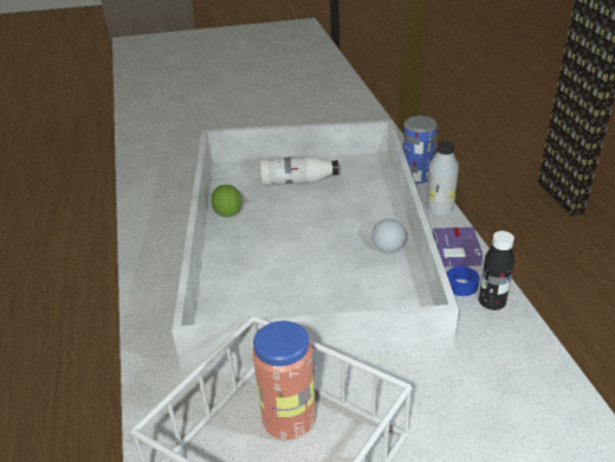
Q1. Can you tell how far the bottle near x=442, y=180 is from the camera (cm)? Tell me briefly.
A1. The bottle near x=442, y=180 sits 118.7 centimeters from the camera.

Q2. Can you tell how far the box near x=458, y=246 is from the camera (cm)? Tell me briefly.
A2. The box near x=458, y=246 sits 110.6 centimeters from the camera.

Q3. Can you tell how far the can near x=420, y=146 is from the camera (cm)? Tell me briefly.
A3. The can near x=420, y=146 sits 127.1 centimeters from the camera.

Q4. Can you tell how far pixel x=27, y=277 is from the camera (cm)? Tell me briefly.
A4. Pixel x=27, y=277 sits 250.3 centimeters from the camera.

